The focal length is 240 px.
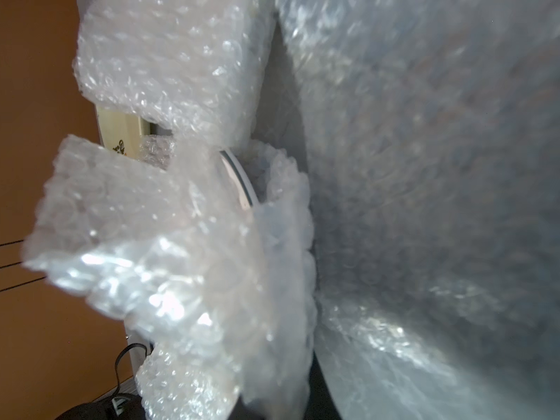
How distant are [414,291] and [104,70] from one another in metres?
0.170

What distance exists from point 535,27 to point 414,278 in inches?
3.21

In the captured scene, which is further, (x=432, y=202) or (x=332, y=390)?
(x=432, y=202)

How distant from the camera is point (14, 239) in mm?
408

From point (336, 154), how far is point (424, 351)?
0.088m

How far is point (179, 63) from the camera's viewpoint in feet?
0.345

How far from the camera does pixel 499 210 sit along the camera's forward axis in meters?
0.073

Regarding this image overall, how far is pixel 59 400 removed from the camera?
500mm

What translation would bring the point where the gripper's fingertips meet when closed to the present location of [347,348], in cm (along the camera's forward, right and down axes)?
(3.2, 3.4, 2.1)

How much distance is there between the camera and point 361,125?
0.097 meters

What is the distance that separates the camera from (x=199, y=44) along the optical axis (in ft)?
0.333

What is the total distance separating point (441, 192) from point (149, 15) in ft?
0.465

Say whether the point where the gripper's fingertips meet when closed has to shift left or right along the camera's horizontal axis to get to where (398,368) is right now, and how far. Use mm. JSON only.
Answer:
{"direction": "right", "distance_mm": 52}

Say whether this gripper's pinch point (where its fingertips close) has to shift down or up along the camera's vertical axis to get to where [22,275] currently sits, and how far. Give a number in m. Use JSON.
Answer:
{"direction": "down", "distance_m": 0.058}

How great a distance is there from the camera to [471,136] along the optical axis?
0.242 feet

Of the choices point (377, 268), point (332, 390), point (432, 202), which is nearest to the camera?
point (332, 390)

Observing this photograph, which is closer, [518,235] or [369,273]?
[518,235]

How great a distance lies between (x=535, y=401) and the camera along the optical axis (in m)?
0.077

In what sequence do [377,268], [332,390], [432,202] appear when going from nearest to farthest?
[332,390]
[432,202]
[377,268]

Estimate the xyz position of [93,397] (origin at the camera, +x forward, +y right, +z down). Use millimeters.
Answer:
(544, -417, 393)

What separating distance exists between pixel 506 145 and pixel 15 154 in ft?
1.934

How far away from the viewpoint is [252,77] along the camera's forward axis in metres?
0.106

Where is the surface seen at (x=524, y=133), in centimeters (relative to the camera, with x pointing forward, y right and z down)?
(6.6, 7.0, -2.0)

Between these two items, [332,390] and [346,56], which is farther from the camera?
[346,56]

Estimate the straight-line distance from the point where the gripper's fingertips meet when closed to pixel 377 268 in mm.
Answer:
50

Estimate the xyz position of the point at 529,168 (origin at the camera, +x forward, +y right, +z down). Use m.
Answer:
(0.066, 0.072, -0.011)
